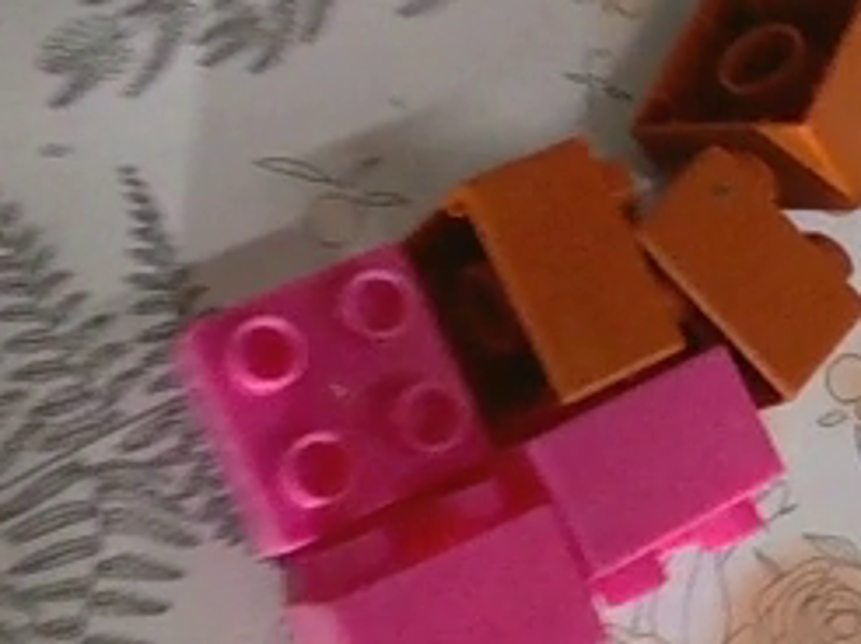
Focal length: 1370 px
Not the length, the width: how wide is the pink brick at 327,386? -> Around 33 mm
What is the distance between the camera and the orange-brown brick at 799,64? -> Around 196 mm
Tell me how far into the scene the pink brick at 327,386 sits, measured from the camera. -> Around 175 mm
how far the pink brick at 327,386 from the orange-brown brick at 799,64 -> Around 83 mm
